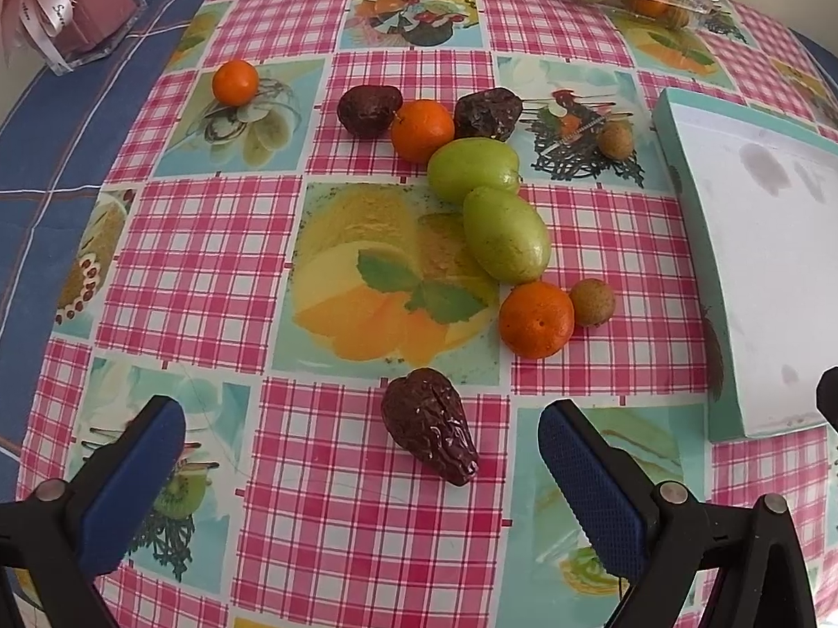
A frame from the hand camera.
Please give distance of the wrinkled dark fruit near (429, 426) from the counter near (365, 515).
5.6 cm.
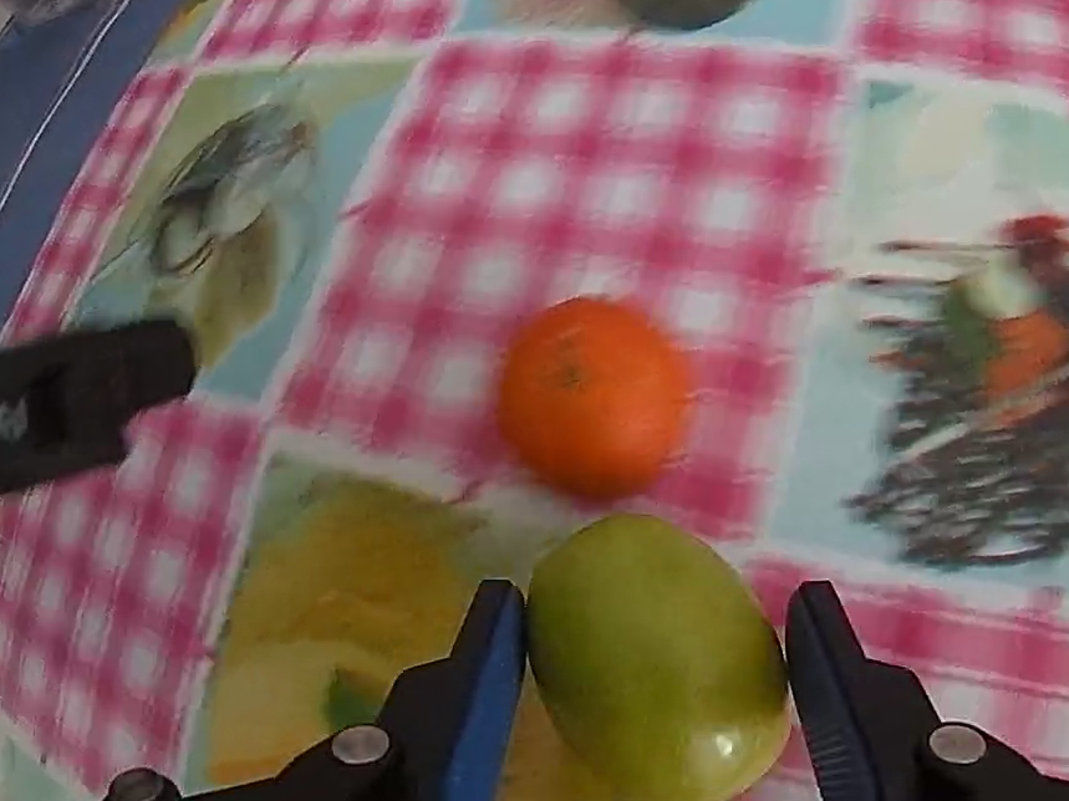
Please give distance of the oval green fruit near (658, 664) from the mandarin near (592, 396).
5.3 cm.
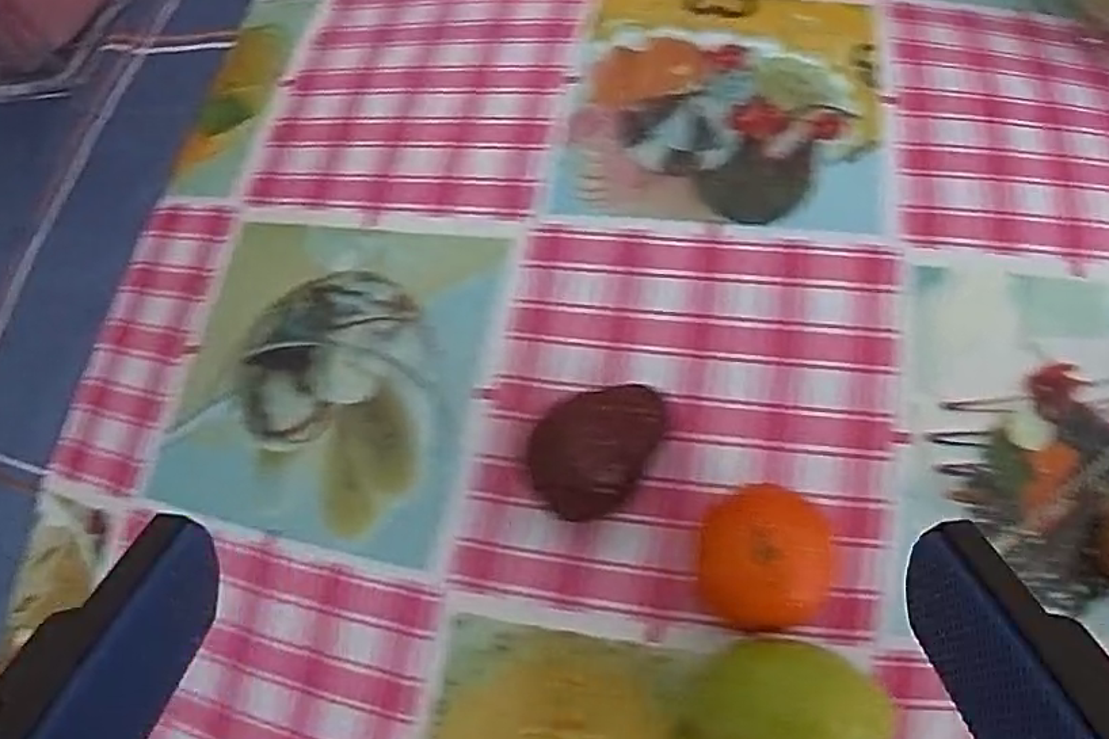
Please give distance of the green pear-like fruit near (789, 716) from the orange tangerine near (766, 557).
4.0 cm.
